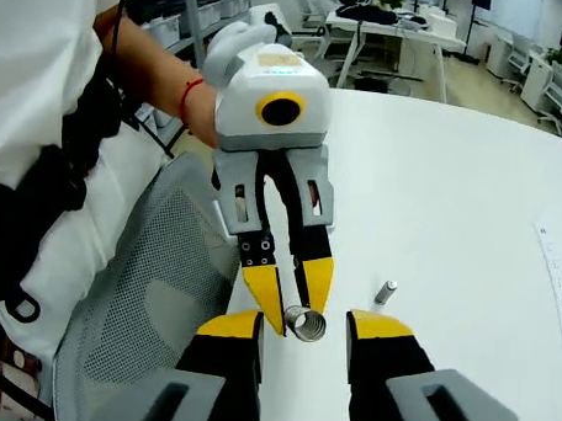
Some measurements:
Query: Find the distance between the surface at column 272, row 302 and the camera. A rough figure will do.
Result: 153 mm.
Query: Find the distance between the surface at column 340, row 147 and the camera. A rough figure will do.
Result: 540 mm.
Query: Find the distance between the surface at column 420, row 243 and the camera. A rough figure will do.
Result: 374 mm.
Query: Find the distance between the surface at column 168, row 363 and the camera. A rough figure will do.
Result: 289 mm.
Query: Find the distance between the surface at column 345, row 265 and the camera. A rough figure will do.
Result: 367 mm.
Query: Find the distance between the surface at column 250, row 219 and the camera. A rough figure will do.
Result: 167 mm.
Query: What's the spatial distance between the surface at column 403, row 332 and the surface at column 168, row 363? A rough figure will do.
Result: 335 mm.
